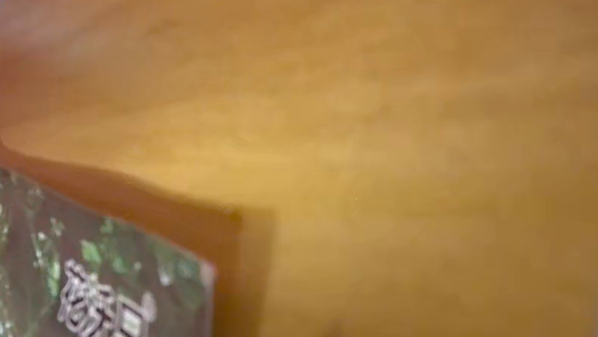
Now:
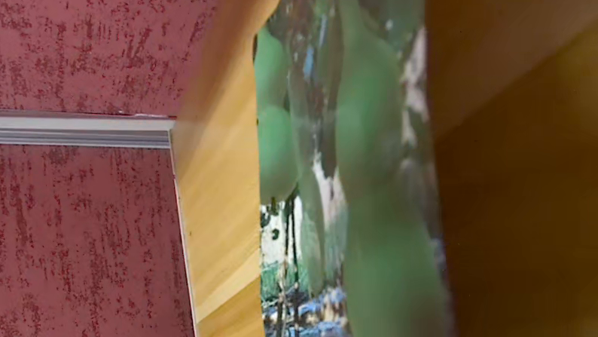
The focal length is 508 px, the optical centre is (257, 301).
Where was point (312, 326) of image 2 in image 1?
out of view
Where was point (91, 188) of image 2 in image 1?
out of view
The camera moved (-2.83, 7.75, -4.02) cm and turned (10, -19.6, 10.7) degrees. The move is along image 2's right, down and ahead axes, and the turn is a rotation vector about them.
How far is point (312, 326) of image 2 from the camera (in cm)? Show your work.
In image 1: out of view, so can't triangulate
Depth by eye: about 13.4 cm
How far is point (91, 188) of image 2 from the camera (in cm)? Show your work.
In image 1: out of view, so can't triangulate
Depth by eye: about 77.2 cm
